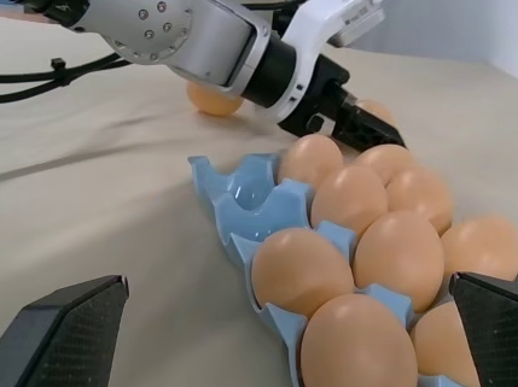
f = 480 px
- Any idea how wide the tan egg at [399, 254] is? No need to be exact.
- 41 mm
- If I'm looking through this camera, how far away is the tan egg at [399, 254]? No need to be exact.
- 222 mm
